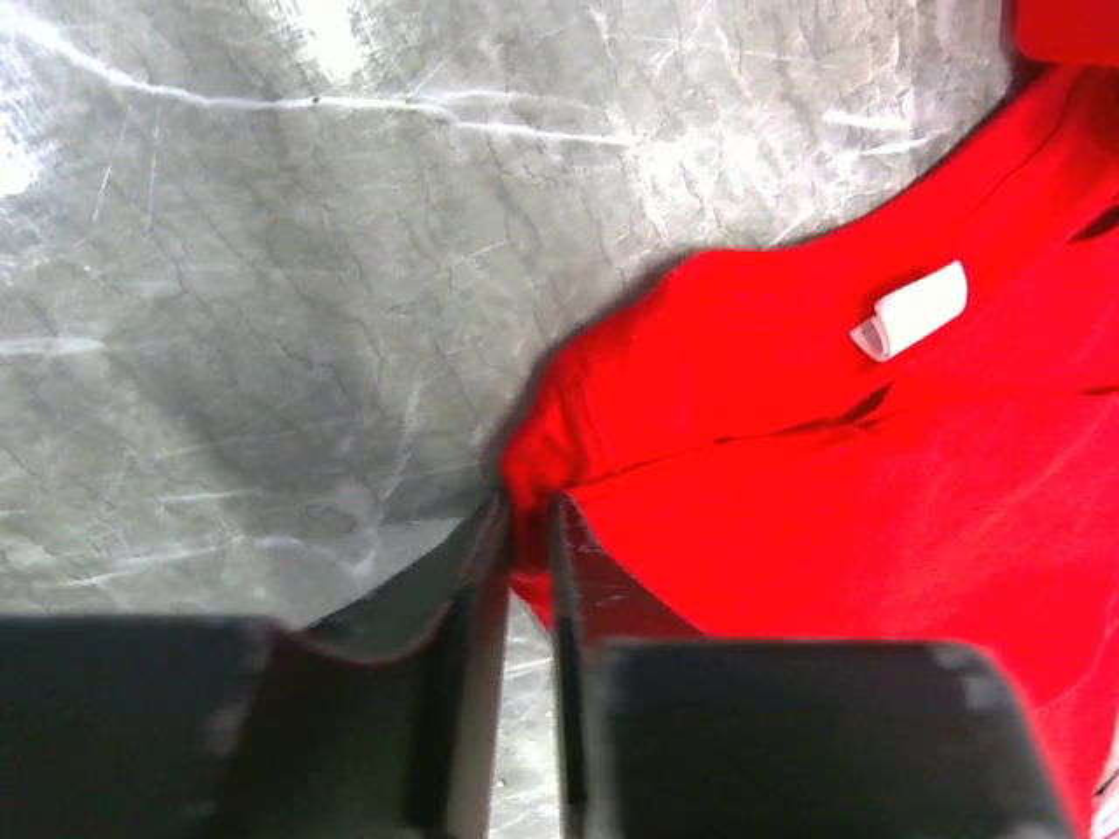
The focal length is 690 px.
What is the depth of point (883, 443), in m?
0.190
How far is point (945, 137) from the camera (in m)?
0.167
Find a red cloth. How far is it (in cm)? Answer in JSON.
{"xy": [794, 488], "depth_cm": 18.4}
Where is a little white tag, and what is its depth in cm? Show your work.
Pixel: (911, 313)
Opposite edges: (858, 345), (965, 280)
Span in pixels = √((965 - 858)² + (345 - 280)²) = 125 px
Real span ≈ 3.2 cm
Distance = focal length · real span / span in pixels = 690 · 3.2 / 125 = 17.7 cm
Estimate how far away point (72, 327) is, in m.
0.103
